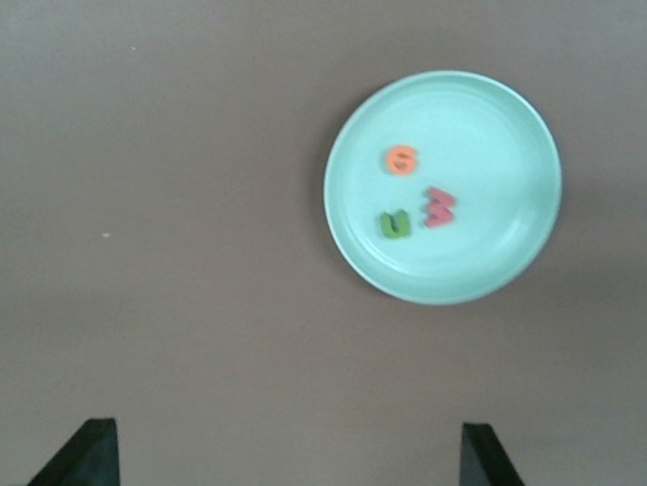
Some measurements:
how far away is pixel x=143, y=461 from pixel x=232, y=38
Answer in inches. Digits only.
16.4
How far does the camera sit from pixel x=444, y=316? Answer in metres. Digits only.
0.545
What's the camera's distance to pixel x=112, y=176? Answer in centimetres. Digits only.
50.5
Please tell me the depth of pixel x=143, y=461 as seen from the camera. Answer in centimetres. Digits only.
58.9
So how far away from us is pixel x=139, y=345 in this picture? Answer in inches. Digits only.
21.7
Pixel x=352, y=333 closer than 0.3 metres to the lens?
No.
